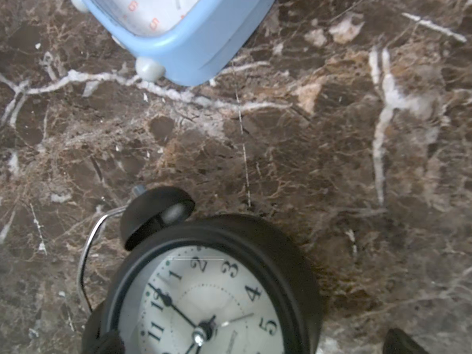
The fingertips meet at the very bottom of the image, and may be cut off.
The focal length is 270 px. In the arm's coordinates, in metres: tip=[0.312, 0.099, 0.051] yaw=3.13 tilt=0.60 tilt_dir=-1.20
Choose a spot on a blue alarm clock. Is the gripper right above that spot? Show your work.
Blue alarm clock: pixel (181, 9)
Spot straight below the gripper: (256, 341)
Offset right in the picture ≈ -0.035 m
Offset up in the picture ≈ 0.129 m
Picture right, in the arm's axes = (cos(yaw), sin(yaw)) = (cos(3.13), sin(3.13)) = (-1.000, 0.012)
Picture up, in the arm's axes = (-sin(yaw), cos(yaw)) = (-0.012, -1.000)
Move = offset right × picture right + offset up × picture up = -0.035 × (-1.000, 0.012) + 0.129 × (-0.012, -1.000) = (0.033, -0.129) m
Goal = tip + move = (0.312, 0.099) + (0.033, -0.129) = (0.345, -0.030) m
Distance to move = √(0.033² + (-0.129)²) = 0.133 m
Lined up (within 0.02 m)? 0.133 ≥ 0.02, so no
